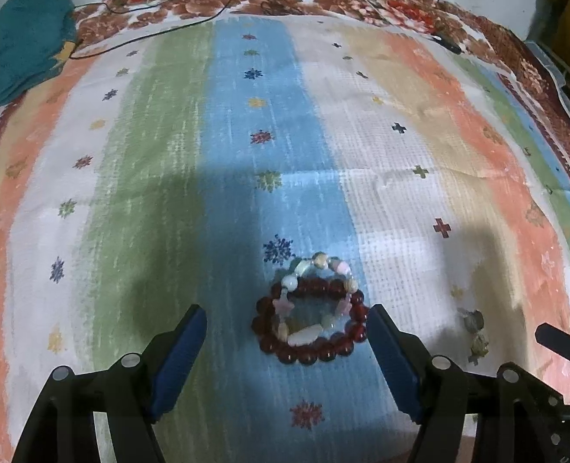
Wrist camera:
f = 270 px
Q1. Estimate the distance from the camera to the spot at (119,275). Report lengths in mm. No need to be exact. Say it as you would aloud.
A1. One hundred sixty-nine millimetres.

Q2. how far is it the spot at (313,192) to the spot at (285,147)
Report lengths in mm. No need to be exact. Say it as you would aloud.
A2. Fifty-four millimetres.

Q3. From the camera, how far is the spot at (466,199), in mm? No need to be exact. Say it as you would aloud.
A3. Two hundred twenty-five millimetres.

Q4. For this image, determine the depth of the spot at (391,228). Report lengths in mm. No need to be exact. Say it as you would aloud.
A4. Two hundred three millimetres.

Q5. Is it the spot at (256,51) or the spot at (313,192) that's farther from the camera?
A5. The spot at (256,51).

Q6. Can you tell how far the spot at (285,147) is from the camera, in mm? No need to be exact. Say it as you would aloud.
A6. Two hundred thirty-four millimetres.

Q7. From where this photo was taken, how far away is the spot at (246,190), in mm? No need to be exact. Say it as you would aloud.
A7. Two hundred eleven millimetres.

